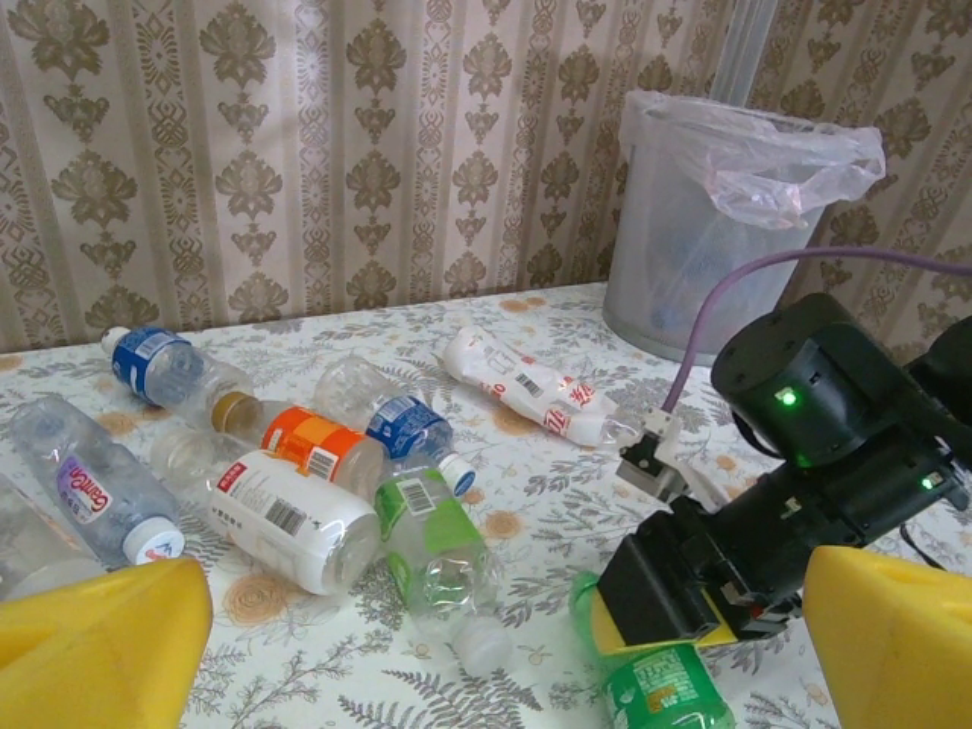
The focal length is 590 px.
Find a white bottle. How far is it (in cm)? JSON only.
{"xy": [295, 523], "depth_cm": 36.9}
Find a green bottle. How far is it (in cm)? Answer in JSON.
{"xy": [659, 687], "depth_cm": 29.9}
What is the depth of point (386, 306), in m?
0.800
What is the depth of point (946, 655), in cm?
6.5
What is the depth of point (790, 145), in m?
0.576
